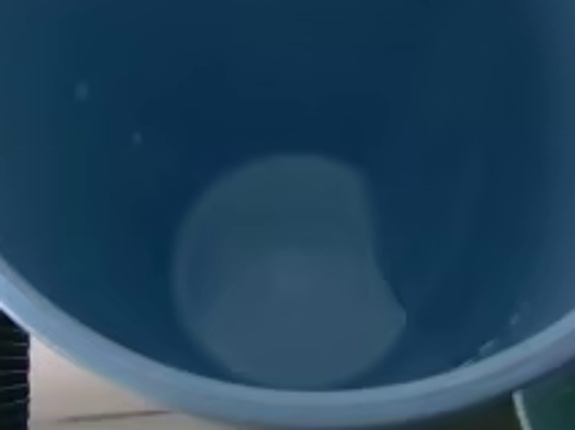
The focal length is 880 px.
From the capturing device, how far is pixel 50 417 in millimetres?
768

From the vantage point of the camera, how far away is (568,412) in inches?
10.97

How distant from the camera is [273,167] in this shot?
15.6 cm

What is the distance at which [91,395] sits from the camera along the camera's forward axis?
76.4 centimetres
